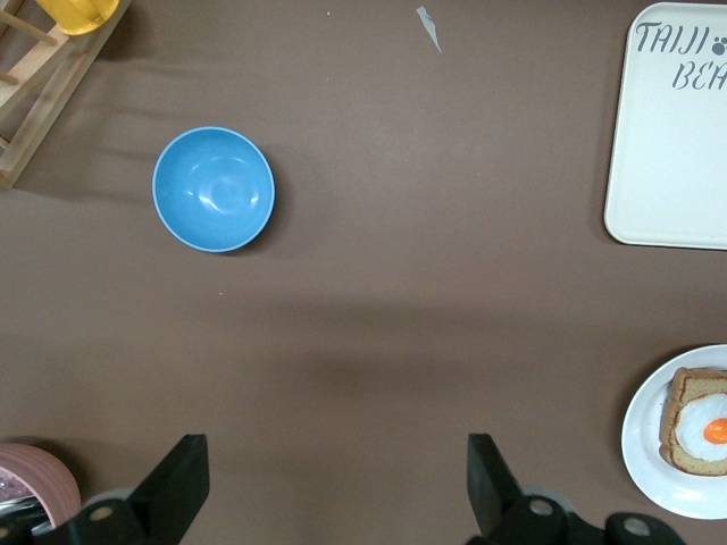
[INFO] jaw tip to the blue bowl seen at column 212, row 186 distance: 42.3 cm
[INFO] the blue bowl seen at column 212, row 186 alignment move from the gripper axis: left 17.1 cm, up 13.7 cm
